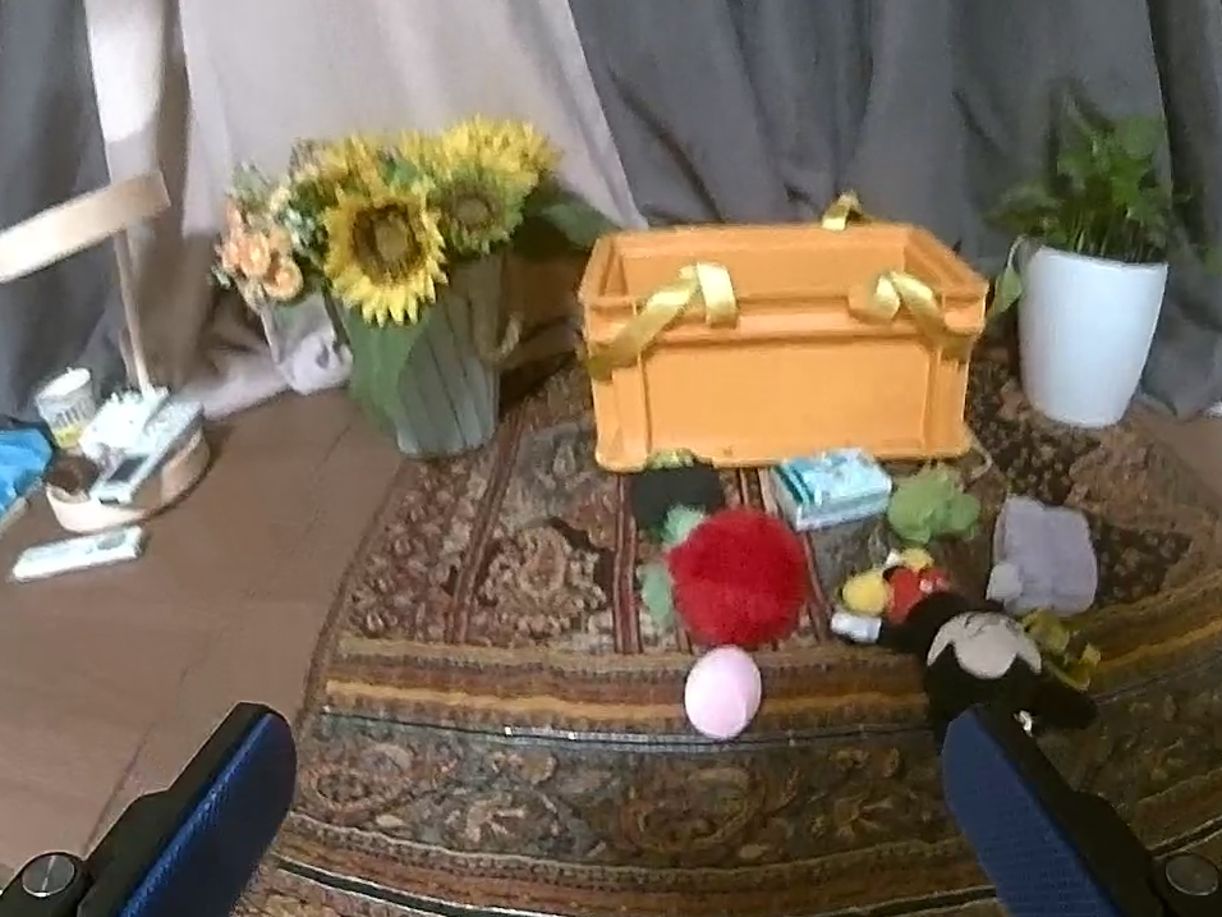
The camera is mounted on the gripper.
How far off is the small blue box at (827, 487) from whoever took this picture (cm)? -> 51.3 cm
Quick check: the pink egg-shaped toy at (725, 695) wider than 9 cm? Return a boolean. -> false
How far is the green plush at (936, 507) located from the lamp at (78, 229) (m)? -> 0.666 m
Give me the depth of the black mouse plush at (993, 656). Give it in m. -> 0.333 m
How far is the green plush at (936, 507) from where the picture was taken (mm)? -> 474 mm
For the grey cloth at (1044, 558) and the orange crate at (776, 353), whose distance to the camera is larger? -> the orange crate
